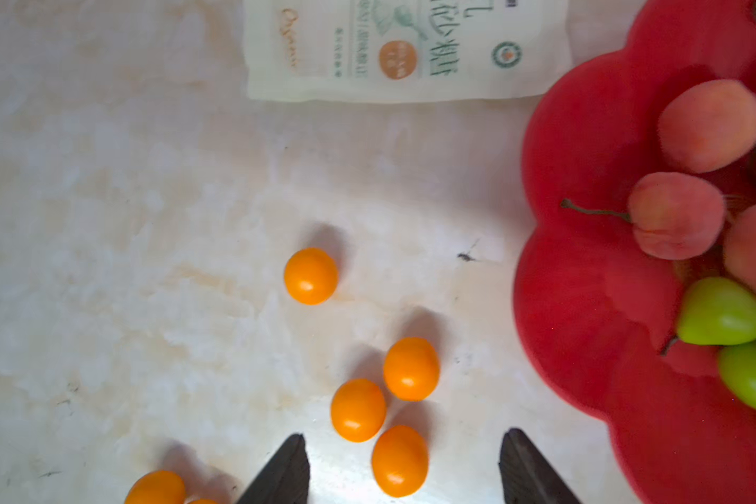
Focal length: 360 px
Input: For the white printed pouch at pixel (404, 17) to end up at the red fruit bowl at pixel (597, 286), does it shift right or left?
Output: Right
Input: Take the red fruit bowl at pixel (597, 286) as the reference point: in the frame, is the white printed pouch at pixel (404, 17) up or down from it?
Output: Up
Input: Would moving the gripper ahead by 20 centimetres leave its fingertips short of the red fruit bowl at pixel (597, 286)?
Output: No
